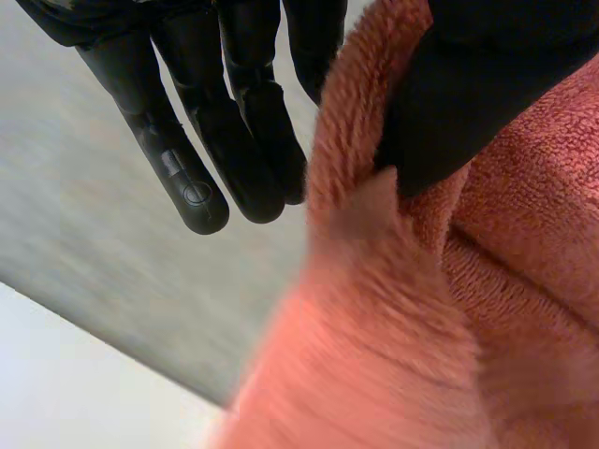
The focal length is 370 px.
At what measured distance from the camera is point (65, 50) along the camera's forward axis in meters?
0.50

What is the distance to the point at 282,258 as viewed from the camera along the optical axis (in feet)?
2.03

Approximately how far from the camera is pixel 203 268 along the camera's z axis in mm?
599

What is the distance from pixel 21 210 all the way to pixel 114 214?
0.416 feet

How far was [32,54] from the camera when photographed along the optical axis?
0.49 metres

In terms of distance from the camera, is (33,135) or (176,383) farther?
(176,383)

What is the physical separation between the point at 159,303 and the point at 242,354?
0.17 m

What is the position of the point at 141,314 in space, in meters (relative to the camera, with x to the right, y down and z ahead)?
(-0.259, 0.142, 0.597)

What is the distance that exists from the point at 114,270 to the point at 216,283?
0.16 m

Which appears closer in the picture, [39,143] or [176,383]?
[39,143]

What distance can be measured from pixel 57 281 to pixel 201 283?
0.22m

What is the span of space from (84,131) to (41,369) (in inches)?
12.92

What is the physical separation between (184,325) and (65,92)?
392mm

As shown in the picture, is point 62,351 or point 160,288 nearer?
point 62,351

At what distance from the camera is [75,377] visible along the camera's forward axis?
0.49 meters

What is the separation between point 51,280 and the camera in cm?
56.0

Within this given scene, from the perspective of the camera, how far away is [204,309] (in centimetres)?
61.4

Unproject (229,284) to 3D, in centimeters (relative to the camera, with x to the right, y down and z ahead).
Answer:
(-11.8, 9.5, 61.3)

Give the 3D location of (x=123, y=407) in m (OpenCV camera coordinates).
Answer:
(-0.243, 0.246, 0.498)

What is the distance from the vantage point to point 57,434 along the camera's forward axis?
1.360ft

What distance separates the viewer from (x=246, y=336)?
638mm
